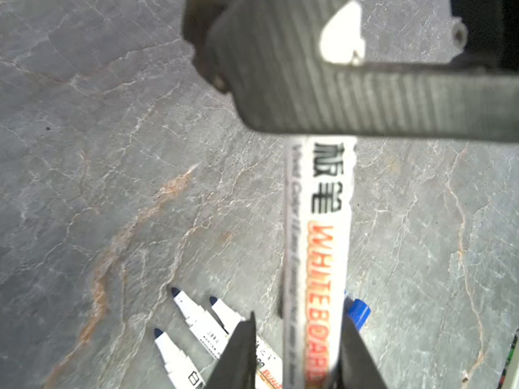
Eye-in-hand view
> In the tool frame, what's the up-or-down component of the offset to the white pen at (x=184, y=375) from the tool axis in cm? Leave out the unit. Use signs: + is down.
+9.8
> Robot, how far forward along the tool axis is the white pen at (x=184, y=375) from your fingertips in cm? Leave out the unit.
4.8
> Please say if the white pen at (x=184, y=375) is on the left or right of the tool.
left
